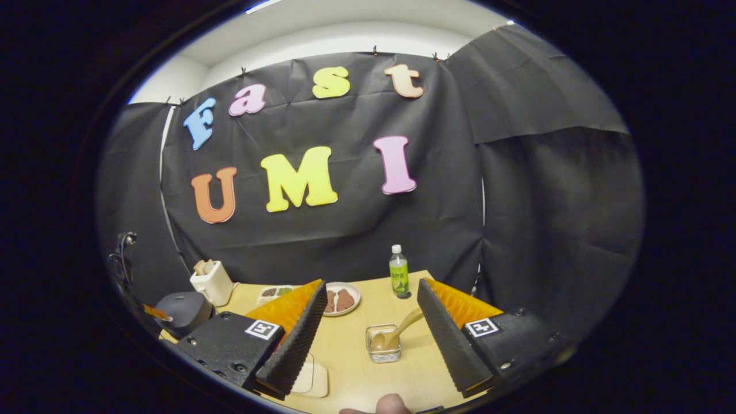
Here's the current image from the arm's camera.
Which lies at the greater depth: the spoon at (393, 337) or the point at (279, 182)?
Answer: Probably the point at (279, 182).
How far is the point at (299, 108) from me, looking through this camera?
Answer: Its depth is about 739mm.
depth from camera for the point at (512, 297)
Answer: Somewhere near 652mm.
